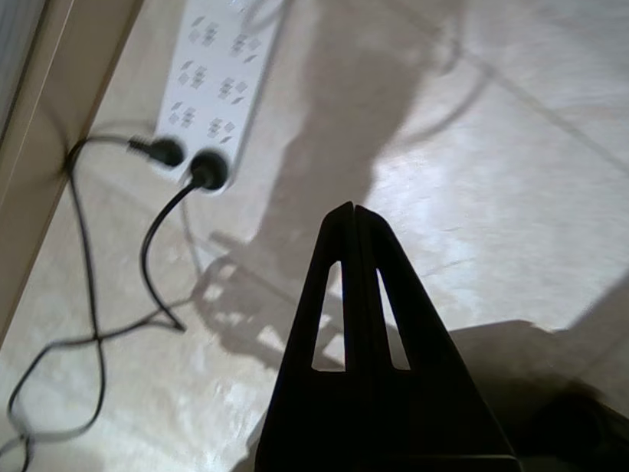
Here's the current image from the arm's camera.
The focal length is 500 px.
Operator: how far away is the pale tile floor at (510, 190) from the white power strip at (220, 75)
Robot: 307 millimeters
Operator: Distance of the white power strip at (220, 75) from the lens?
Robot: 471 millimeters
Operator: Is the distance from the camera to point (79, 446) greater than the distance to the pale tile floor at (510, 190)? Write 1 for yes and 0 for no.
Robot: 1
Operator: how far away is point (65, 155) from the camera in this shot
Robot: 551 millimeters
